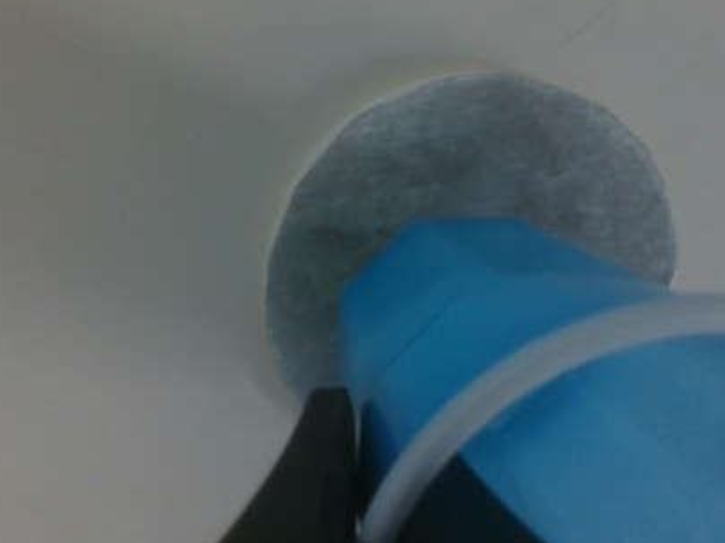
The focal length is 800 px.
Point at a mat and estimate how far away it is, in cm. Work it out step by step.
Position in the image: (488, 150)
Endpoints: (268, 268), (648, 152)
Size in pixels = sqrt((648 - 268)^2 + (268 - 152)^2) = 397 px
Actual size ≈ 8.7 cm
Distance = focal length * actual size / size in pixels = 800 * 8.7 / 397 = 17.5 cm
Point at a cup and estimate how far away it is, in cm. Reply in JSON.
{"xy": [556, 326], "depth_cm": 18.9}
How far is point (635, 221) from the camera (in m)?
0.181
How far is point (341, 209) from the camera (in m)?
0.169
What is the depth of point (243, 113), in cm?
16.6
